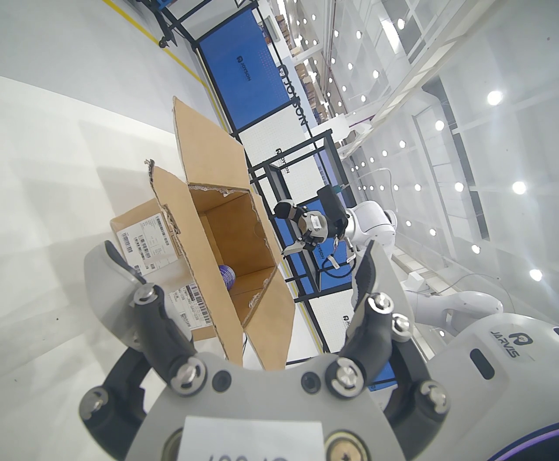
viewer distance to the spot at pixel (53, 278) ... 24 centimetres
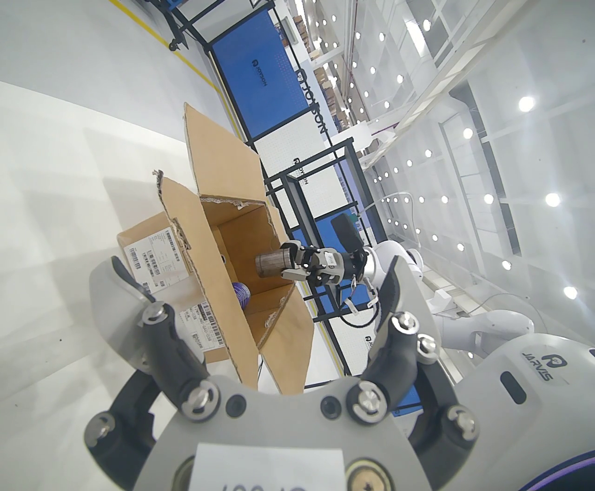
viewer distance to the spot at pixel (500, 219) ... 409 centimetres
